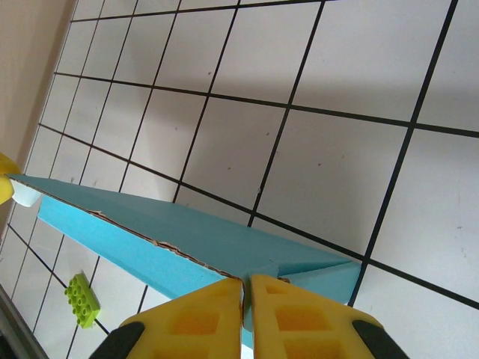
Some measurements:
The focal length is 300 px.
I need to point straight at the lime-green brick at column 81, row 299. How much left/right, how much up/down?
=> The move is 201 millimeters to the left and 223 millimeters down.
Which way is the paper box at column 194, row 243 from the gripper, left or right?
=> Hmm, left.
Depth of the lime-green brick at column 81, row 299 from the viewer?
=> Roughly 368 millimeters from the viewpoint.
